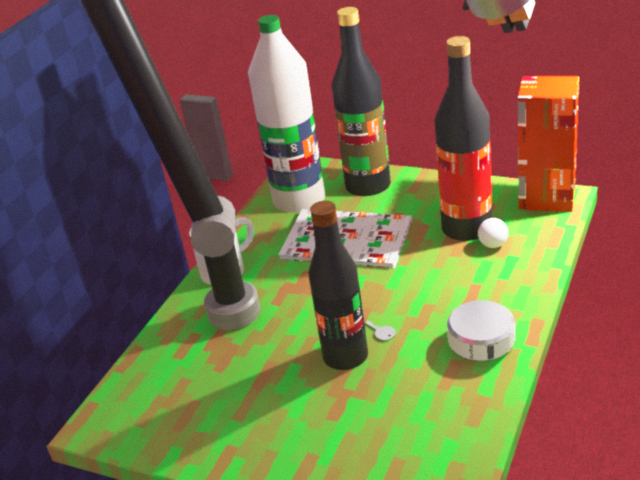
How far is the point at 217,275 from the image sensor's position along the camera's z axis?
1245mm

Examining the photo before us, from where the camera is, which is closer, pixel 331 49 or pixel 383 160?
pixel 383 160

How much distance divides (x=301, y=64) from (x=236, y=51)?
2.789 m

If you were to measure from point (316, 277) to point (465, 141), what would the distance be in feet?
1.043

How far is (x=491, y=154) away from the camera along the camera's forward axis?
10.274 ft

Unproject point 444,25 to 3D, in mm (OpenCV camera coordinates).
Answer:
(538, -927, 4032)

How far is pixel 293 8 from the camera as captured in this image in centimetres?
441.5

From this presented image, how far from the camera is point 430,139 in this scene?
326.4cm

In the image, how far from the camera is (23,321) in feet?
4.955

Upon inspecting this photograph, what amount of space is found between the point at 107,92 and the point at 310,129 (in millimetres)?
415

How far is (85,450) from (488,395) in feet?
1.619

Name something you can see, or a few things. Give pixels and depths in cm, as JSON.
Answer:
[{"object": "bottle", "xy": [462, 149], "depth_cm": 128.9}, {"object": "book", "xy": [358, 236], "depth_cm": 140.9}]

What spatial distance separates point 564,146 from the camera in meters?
1.341

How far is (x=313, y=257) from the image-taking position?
1.118 metres

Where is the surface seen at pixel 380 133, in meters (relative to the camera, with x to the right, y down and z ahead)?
(0.095, -0.167, 1.459)

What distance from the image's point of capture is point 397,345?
1.216 m

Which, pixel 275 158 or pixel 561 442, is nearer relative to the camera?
pixel 275 158

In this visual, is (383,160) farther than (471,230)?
Yes
